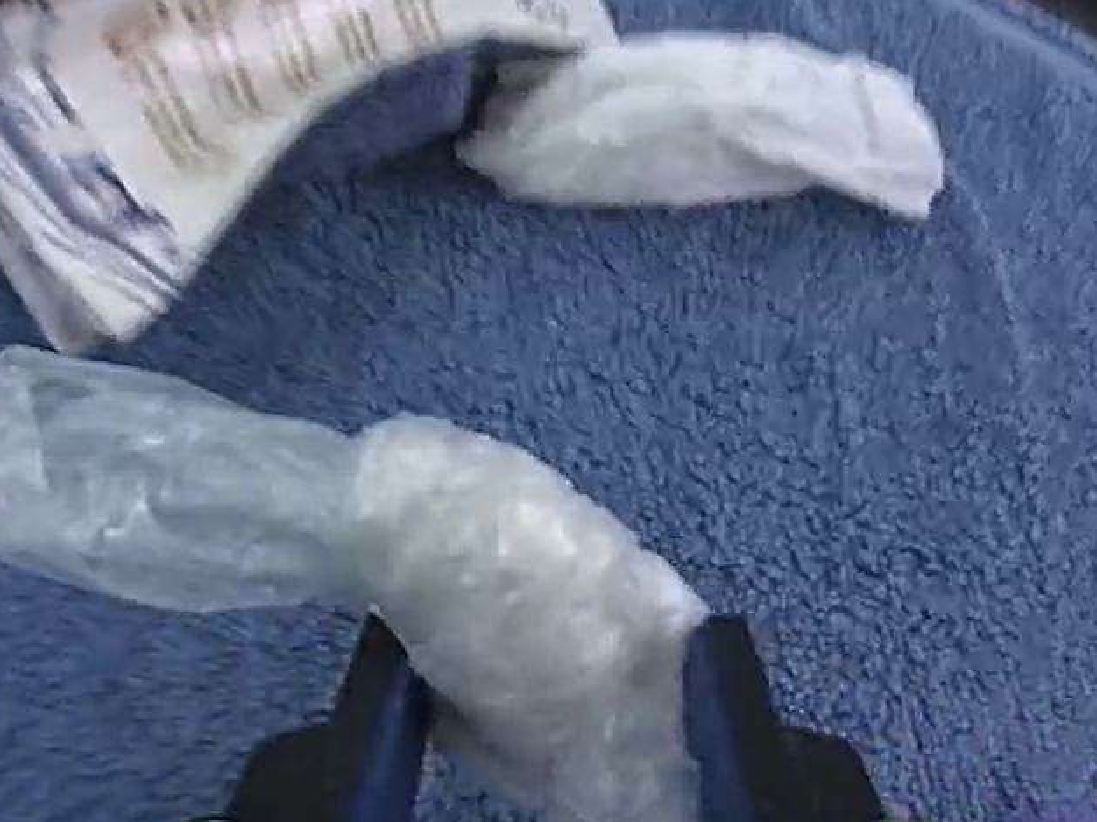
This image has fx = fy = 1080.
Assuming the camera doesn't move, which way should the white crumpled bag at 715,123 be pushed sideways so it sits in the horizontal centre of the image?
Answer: Left.
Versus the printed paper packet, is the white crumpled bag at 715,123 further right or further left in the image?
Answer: Right.
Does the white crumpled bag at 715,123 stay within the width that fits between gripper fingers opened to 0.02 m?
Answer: No.
